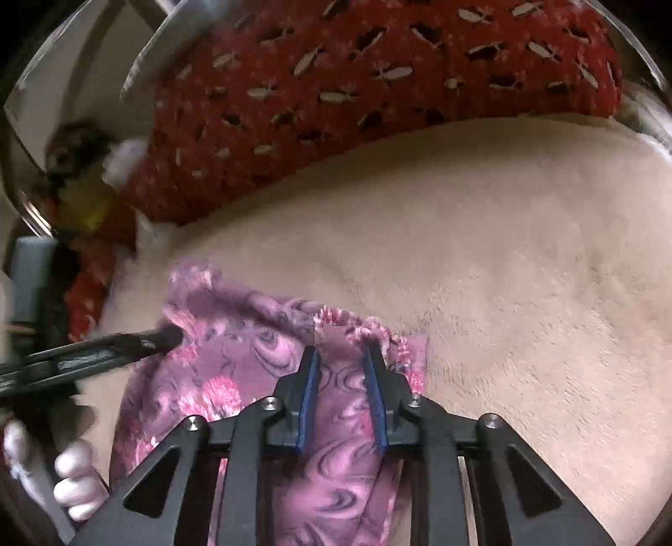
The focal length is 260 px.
Q: depth check: the spot at [352, 503] vs the spot at [347, 341], which is farther
Use a full sentence.
A: Of the spot at [352, 503] and the spot at [347, 341], the camera is farther from the spot at [347, 341].
Q: Is the spot at [271, 261] nearer than 50cm to the camera or not?
A: Yes.
Q: How far from the camera would you say the spot at [287, 363] is? No need to be exact. Use a full sentence.
A: From the look of it, the spot at [287, 363] is 13cm from the camera.
Q: 10cm: is the spot at [478, 139] farther than that from the camera?
A: Yes.
